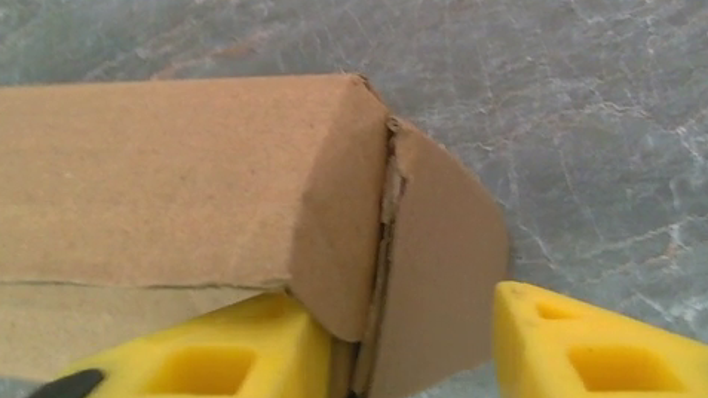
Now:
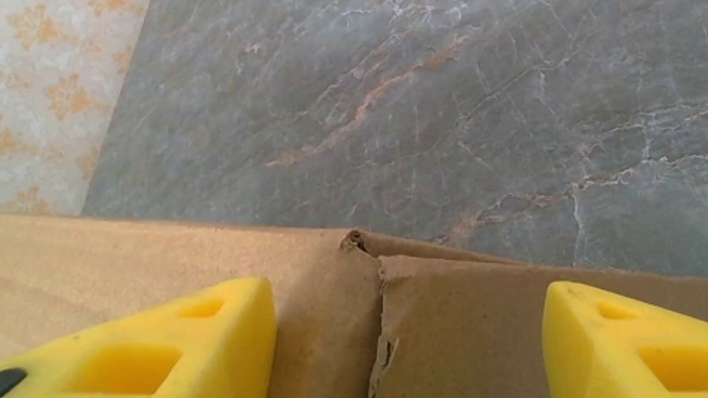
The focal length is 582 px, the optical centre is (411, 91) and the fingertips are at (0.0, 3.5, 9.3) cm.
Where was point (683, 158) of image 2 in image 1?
[456, 145]
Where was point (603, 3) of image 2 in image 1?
[401, 19]
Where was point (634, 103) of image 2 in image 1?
[421, 101]
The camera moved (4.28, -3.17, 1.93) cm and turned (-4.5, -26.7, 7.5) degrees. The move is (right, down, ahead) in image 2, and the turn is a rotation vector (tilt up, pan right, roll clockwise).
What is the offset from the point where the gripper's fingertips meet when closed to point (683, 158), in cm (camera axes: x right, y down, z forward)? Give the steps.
Same point in image 1: (456, 145)
Lens distortion: small
With the camera's turn undone = (456, 145) rotated by (4.5, 26.7, -7.5) degrees = (766, 76)
Parallax in x = 766 - 683 = 83 px
Pixels from centre = 766 - 411 = 355 px
Depth = (focal length × move right - pixels from centre × move ahead) / parallax = (582 × 4.28 - 355 × 1.93) / 83 = (2490.96 - 685.15) / 83 = 1805.81 / 83 = 21.8 cm
Right of the camera = (x - centre x) × depth / focal length = (683 - 411) × 21.8 / 582 = 10.2 cm
Down from the camera = (y - centre y) × depth / focal length = (158 - 91) × 21.8 / 582 = 2.5 cm
Offset = (right, down, depth) - fingertips = (10.2, 2.5, 21.8) - (0.0, 3.5, 9.3) = (10.2, -1.0, 12.5) cm
Between the fingers? no
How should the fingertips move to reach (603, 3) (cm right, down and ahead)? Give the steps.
Same point in image 1: (401, 19)
Lens distortion: small
With the camera's turn undone = (401, 19) rotated by (4.5, 26.7, -7.5) degrees = (678, -56)
Parallax in x = 678 - 603 = 75 px
Pixels from centre = 678 - 411 = 267 px
Depth = (focal length × move right - pixels from centre × move ahead) / parallax = (582 × 4.28 - 267 × 1.93) / 75 = (2490.96 - 515.31) / 75 = 1975.65 / 75 = 26.3 cm
Right of the camera = (x - centre x) × depth / focal length = (603 - 411) × 26.3 / 582 = 8.7 cm
Down from the camera = (y - centre y) × depth / focal length = (3 - 91) × 26.3 / 582 = -4.0 cm
Offset = (right, down, depth) - fingertips = (8.7, -4.0, 26.3) - (0.0, 3.5, 9.3) = (8.7, -7.5, 17.0) cm
Between the fingers? no
